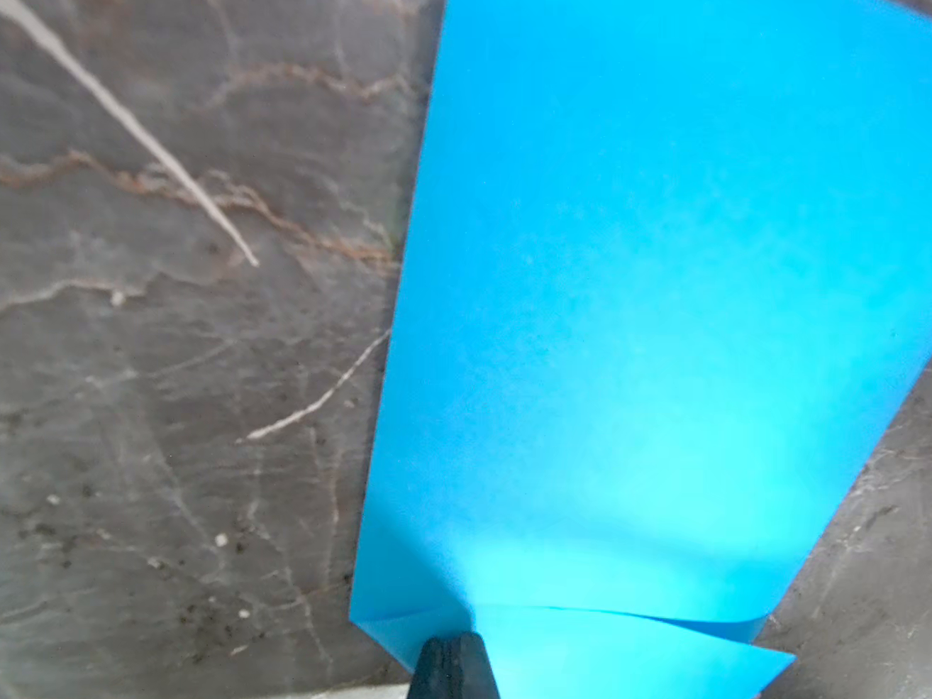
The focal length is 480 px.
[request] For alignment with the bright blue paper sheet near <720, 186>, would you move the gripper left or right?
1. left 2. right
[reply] 2.
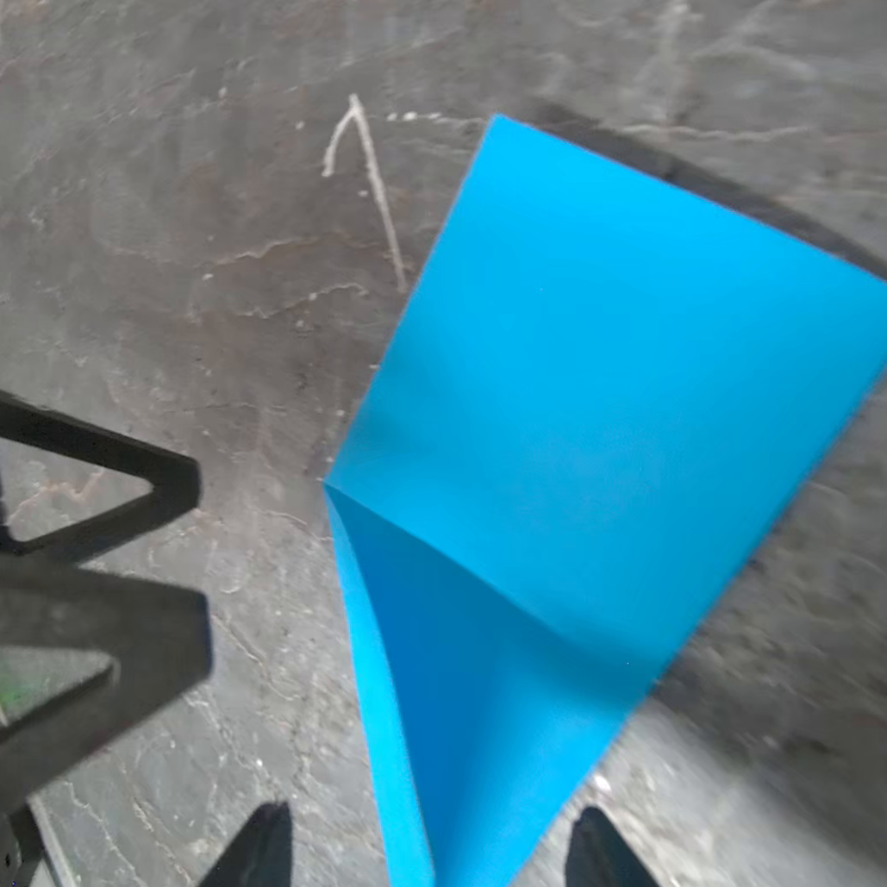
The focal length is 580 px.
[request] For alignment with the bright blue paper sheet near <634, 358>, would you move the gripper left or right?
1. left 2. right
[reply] 2.
